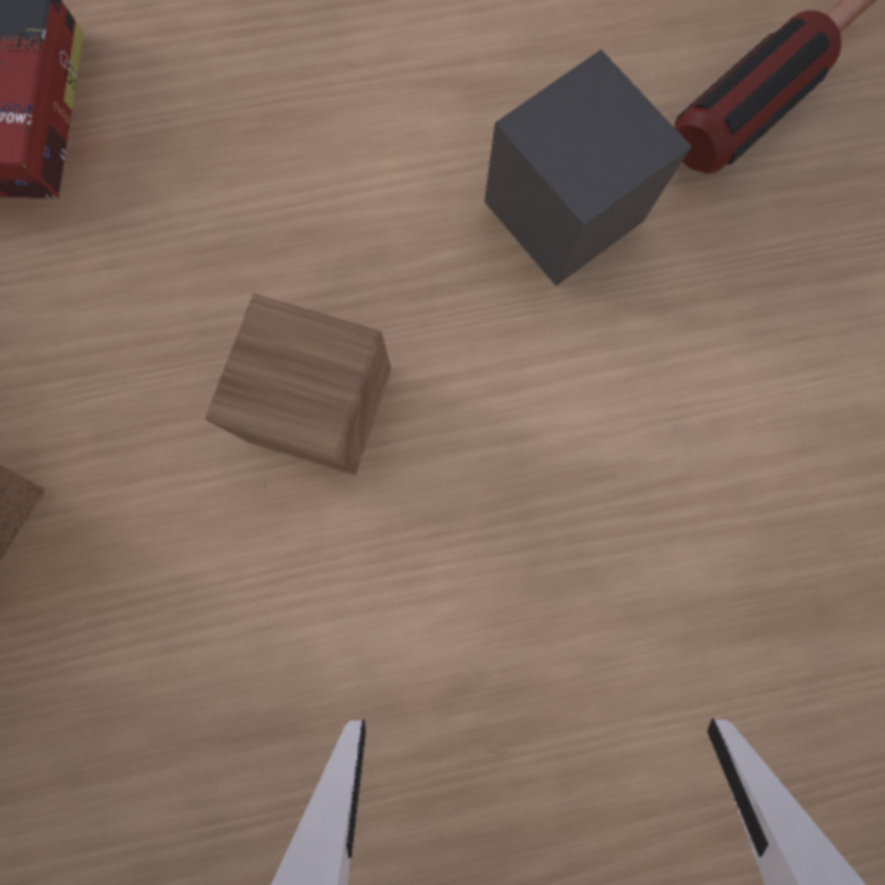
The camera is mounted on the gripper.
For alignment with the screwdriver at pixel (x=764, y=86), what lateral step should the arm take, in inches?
3.5 inches to the right
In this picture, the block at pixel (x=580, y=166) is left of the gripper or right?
Right
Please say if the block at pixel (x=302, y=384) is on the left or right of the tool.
Left
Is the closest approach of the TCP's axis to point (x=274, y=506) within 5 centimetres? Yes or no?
No
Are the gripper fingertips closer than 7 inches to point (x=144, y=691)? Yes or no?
Yes
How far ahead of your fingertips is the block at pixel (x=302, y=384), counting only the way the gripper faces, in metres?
Around 0.074 metres
